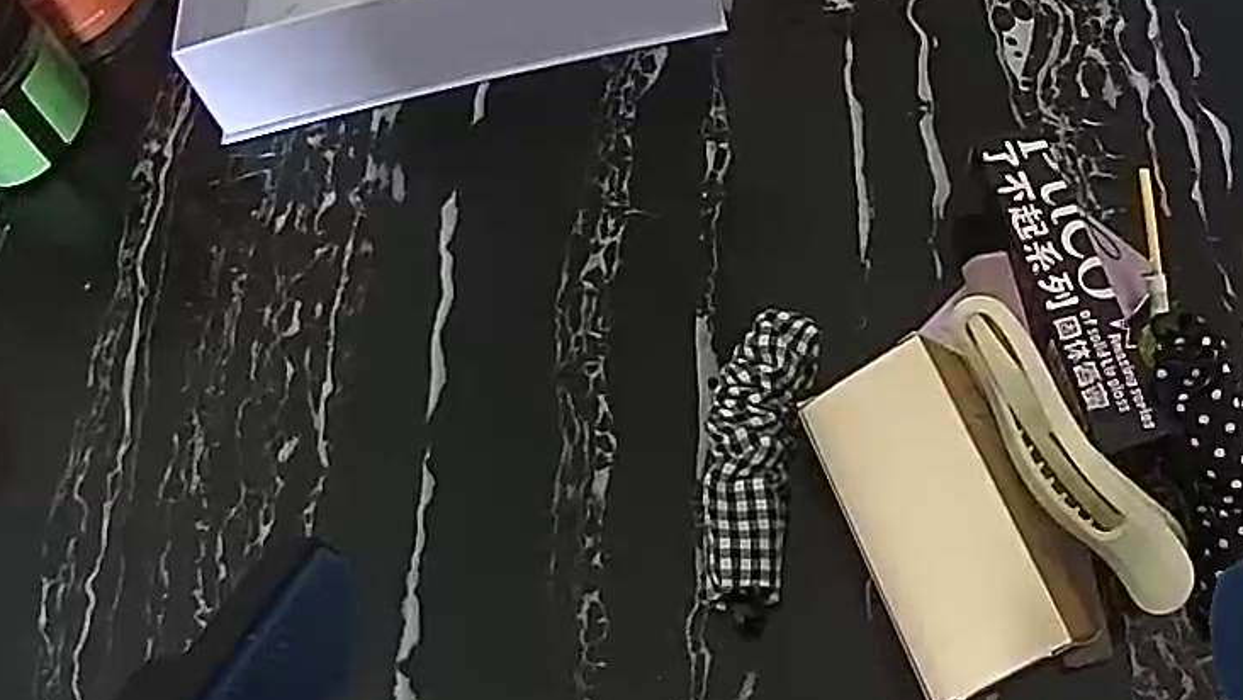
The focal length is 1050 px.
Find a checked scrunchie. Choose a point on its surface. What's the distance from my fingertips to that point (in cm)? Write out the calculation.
Where the fingertips would meet: pixel (770, 515), depth ≈ 13.1 cm
Checked scrunchie: pixel (754, 479), depth ≈ 30.7 cm
Ahead = object depth − fingertip depth = 30.7 − 13.1 = 17.6 cm
Right of the fingertips ≈ -0.5 cm
Down from the fingertips ≈ 3.6 cm
Total distance = √(ahead² + right² + down²) = √(17.6² + (-0.5)² + 3.6²) = 18.0 cm
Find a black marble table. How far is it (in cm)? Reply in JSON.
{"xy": [474, 318], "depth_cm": 36.3}
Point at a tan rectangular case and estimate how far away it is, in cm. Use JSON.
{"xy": [924, 522], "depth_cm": 28.0}
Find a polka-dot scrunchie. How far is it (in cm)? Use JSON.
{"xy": [1221, 445], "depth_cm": 29.0}
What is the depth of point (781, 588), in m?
0.313
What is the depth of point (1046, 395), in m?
0.294
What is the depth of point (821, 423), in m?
0.305
